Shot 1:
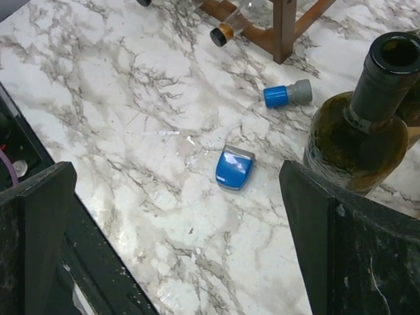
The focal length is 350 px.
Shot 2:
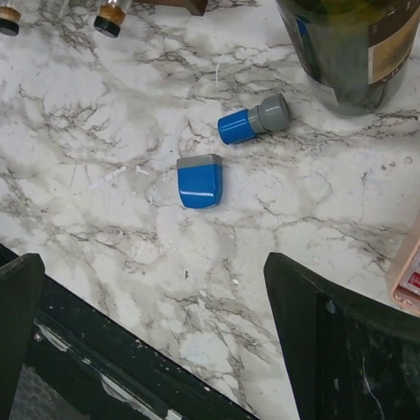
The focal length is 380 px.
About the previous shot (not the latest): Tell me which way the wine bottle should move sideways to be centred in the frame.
Left
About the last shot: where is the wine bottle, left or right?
Right
